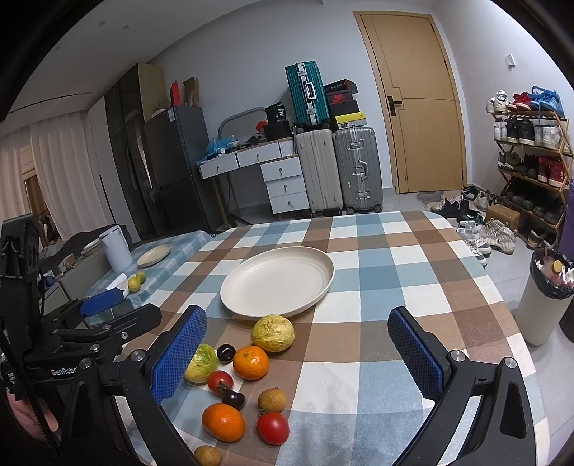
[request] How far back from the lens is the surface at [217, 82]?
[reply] The camera is 2.53 metres from the surface at [217, 82].
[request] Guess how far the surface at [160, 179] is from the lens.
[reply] I'd estimate 2.67 metres.
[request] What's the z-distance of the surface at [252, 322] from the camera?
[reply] Roughly 0.39 metres.
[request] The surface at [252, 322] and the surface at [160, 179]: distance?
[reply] 3.19 metres
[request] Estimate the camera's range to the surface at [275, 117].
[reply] Roughly 2.04 metres.
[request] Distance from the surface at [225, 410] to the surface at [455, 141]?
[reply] Just about 3.82 metres.
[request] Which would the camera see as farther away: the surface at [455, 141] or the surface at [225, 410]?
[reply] The surface at [455, 141] is deeper.
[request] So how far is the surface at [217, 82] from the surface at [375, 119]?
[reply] Straight line: 2.44 metres.
